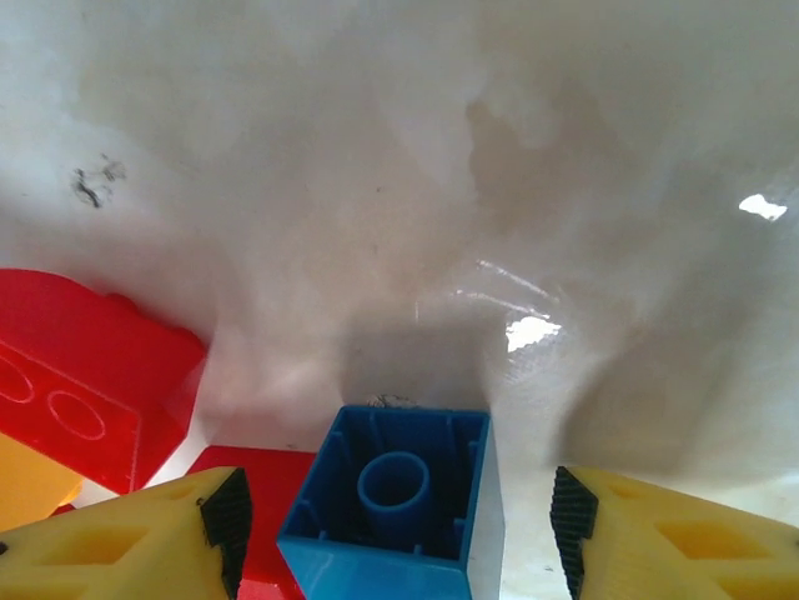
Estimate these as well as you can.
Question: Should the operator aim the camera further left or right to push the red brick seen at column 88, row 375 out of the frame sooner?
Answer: right

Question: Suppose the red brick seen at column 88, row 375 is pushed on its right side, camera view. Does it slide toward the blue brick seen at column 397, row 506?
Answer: no

